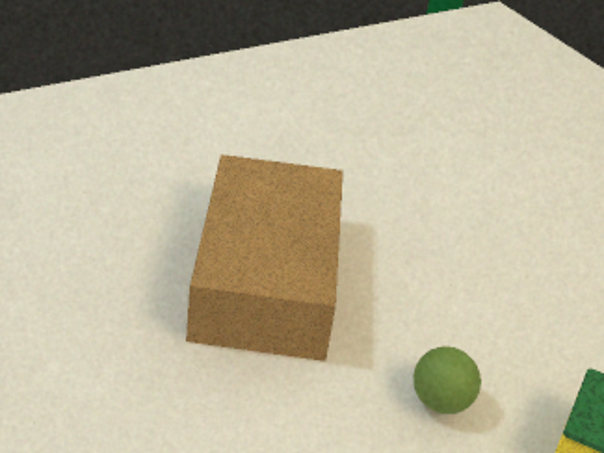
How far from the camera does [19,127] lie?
2.664ft

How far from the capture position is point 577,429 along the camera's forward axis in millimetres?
573

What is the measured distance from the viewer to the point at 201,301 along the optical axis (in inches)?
24.45

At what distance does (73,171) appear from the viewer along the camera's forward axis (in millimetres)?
772

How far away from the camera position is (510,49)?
101.8cm

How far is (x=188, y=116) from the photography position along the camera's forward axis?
2.802 feet

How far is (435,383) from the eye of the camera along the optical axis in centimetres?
60.0

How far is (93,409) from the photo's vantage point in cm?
59.2

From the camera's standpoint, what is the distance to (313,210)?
687 millimetres
